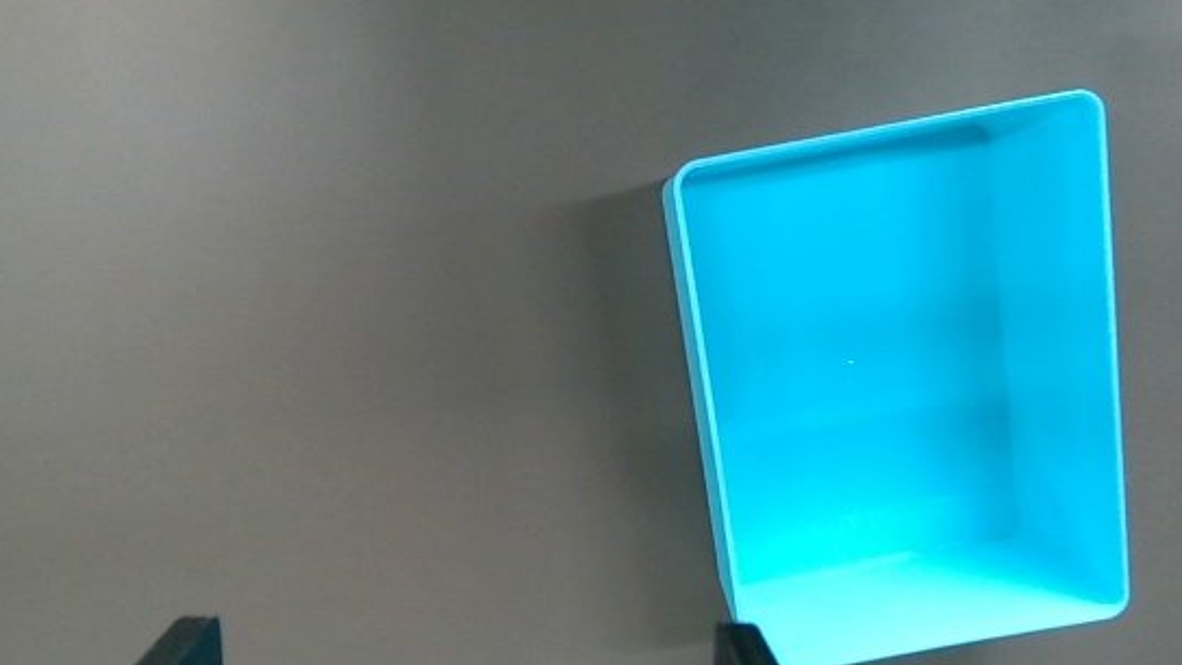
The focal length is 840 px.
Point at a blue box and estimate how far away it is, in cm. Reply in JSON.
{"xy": [896, 290], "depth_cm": 56.8}
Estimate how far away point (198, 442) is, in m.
0.58
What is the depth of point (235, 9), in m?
0.53
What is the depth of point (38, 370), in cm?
56.6
